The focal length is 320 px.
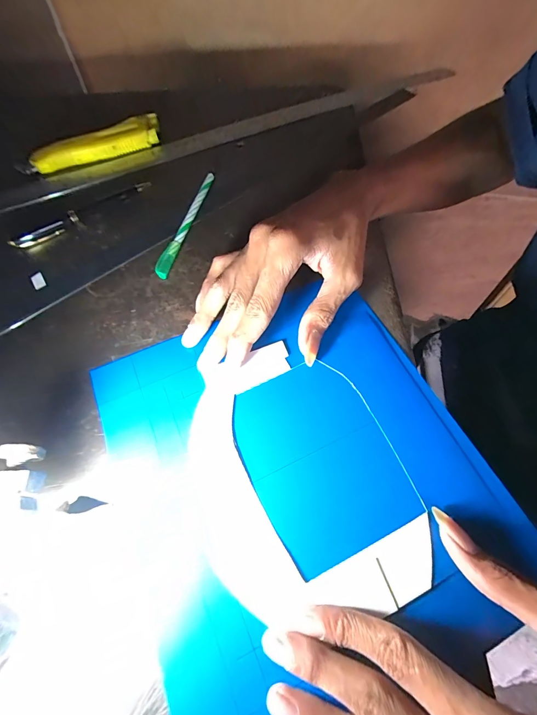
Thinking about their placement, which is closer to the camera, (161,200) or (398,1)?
(161,200)

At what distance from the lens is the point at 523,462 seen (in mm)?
313

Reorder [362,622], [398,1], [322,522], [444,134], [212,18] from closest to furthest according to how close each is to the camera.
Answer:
[362,622]
[322,522]
[444,134]
[398,1]
[212,18]

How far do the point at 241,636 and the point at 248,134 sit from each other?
0.449m

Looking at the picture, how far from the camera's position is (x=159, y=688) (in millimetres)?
151

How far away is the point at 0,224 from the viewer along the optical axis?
0.310 metres

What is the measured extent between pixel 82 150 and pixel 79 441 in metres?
0.320

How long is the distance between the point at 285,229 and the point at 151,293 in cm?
12.6

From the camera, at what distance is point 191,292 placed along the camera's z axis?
0.262 m

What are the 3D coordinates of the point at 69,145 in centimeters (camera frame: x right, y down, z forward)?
(-21.2, -22.6, 34.1)

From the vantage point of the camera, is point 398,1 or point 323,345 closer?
point 323,345

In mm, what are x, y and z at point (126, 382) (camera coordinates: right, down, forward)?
(-100, 18, 225)

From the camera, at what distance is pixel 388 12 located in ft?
1.732

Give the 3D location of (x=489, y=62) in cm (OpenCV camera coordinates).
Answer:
(41.5, -55.6, 60.2)

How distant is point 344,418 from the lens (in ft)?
0.686

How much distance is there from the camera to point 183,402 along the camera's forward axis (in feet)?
0.717

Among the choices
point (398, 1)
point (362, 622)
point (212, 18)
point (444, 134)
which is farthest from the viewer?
point (212, 18)

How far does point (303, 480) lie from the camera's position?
0.194m

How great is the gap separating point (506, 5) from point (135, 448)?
0.876 meters

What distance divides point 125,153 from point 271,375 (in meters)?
0.318

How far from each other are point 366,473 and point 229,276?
16.1 cm

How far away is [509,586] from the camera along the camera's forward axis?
14.7 cm

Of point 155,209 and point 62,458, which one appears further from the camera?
point 155,209
